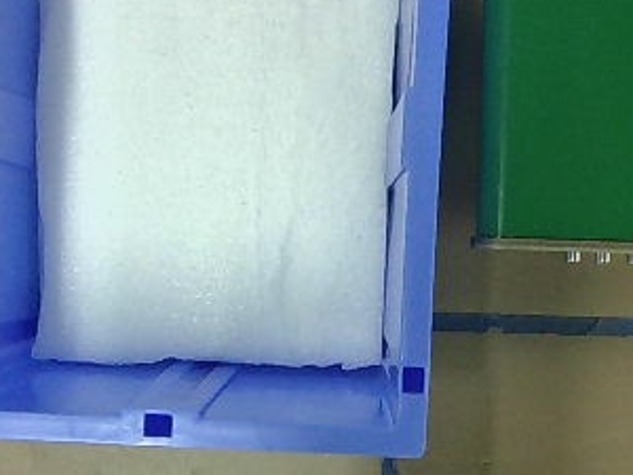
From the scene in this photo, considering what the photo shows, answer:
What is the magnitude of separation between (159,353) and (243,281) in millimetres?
54

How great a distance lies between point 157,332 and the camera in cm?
48.7

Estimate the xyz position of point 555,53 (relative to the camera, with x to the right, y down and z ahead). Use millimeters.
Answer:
(110, -84, 451)

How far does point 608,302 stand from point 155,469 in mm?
255

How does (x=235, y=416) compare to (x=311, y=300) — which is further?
(x=311, y=300)

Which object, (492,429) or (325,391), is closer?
(325,391)

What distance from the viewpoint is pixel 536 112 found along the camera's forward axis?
0.450 metres

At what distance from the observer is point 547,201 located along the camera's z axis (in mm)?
447

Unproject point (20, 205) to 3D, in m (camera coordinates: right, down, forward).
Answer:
(-0.140, -0.015, 0.477)

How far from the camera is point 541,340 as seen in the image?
50.9 centimetres

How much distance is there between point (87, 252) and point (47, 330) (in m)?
0.043

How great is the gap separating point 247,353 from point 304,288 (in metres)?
0.043

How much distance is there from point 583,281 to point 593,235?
0.068m

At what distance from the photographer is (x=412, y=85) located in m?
0.390

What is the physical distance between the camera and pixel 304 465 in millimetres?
518

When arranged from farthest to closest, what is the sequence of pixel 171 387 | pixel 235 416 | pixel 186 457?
pixel 186 457
pixel 171 387
pixel 235 416

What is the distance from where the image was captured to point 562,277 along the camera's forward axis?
0.507 meters

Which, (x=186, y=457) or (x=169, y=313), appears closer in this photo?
(x=169, y=313)

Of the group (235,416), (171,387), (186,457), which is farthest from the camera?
(186,457)

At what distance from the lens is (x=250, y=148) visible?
0.486 metres

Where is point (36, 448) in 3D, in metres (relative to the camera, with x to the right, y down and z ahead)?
(-0.146, 0.111, 0.521)

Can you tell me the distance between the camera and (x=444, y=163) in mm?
509

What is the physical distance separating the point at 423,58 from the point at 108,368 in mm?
221
